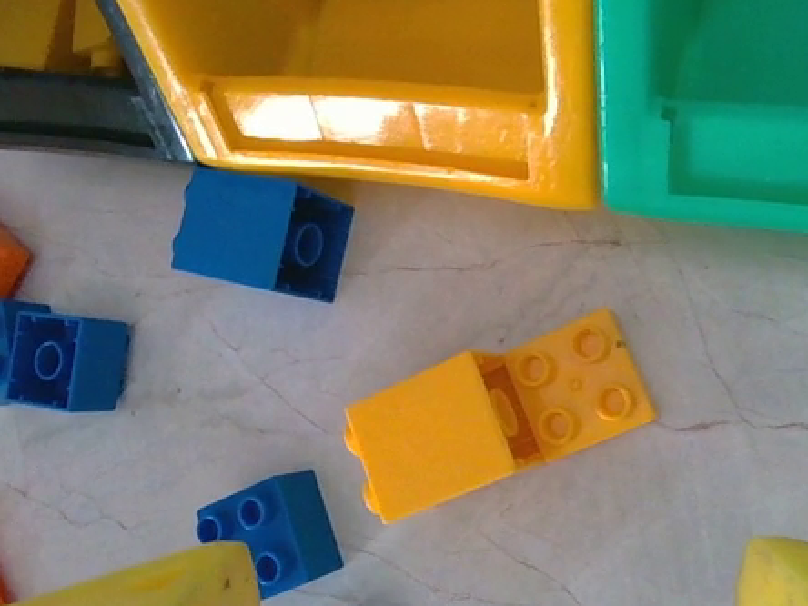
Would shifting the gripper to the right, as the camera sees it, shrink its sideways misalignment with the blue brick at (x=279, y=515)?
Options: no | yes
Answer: no
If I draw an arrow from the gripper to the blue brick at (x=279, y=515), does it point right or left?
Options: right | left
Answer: left
